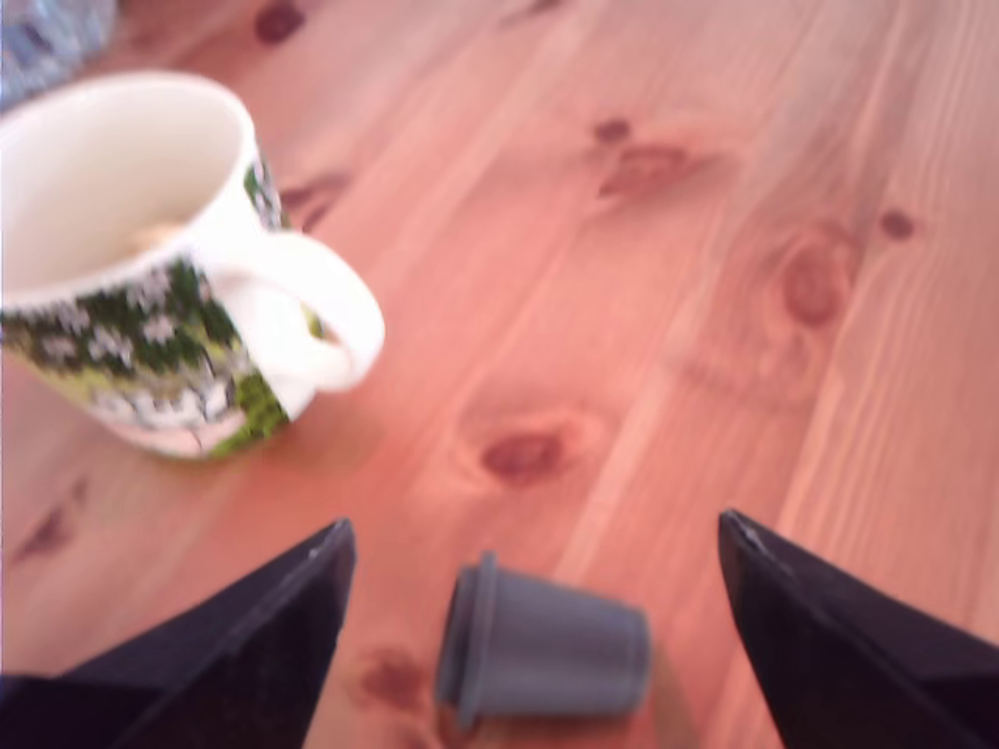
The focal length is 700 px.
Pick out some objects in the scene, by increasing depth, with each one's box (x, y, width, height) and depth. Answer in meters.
- gray plastic cup: [436, 552, 215, 177]; 0.148 m
- white floral mug: [0, 73, 384, 384]; 0.149 m
- clear plastic bottle: [0, 0, 117, 111]; 0.324 m

